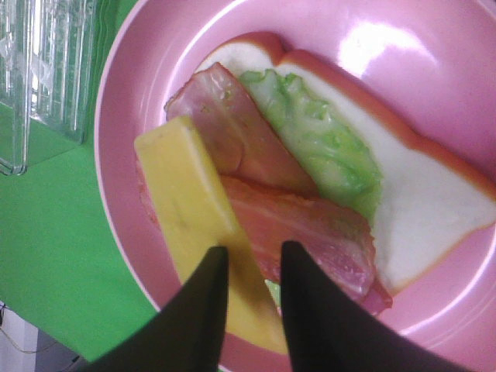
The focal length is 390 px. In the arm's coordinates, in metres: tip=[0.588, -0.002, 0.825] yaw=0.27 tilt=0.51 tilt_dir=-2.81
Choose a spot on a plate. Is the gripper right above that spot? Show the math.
Plate: pixel (424, 54)
Going straight down, the gripper lands at: (248, 273)
Gap right in the image: about 0.032 m
Gap up in the image: about 0.060 m
Image right, in the arm's axes = (cos(yaw), sin(yaw)) = (cos(0.27), sin(0.27)) = (0.964, 0.267)
Image up, in the arm's axes = (-sin(yaw), cos(yaw)) = (-0.267, 0.964)
Move = gap right * image right + gap up * image up = 0.032 * (0.964, 0.267) + 0.060 * (-0.267, 0.964) = (0.015, 0.066) m
Target = tip + move = (0.588, -0.002) + (0.015, 0.066) = (0.603, 0.064) m
Length of the move = sqrt(0.015^2 + 0.066^2) = 0.068 m
Lined up (within 0.02 m)? 0.068 >= 0.02, so no
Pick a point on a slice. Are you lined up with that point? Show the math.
Slice: pixel (195, 215)
Going straight down, the gripper lands at: (248, 273)
Gap right in the image: about -0.022 m
Gap up in the image: about 0.012 m
Image right, in the arm's axes = (cos(yaw), sin(yaw)) = (cos(0.27), sin(0.27)) = (0.964, 0.267)
Image up, in the arm's axes = (-sin(yaw), cos(yaw)) = (-0.267, 0.964)
Move = gap right * image right + gap up * image up = -0.022 * (0.964, 0.267) + 0.012 * (-0.267, 0.964) = (-0.024, 0.006) m
Target = tip + move = (0.588, -0.002) + (-0.024, 0.006) = (0.564, 0.004) m
Length of the move = sqrt((-0.024)^2 + 0.006^2) = 0.025 m
Lined up (within 0.02 m)? 0.025 >= 0.02, so no
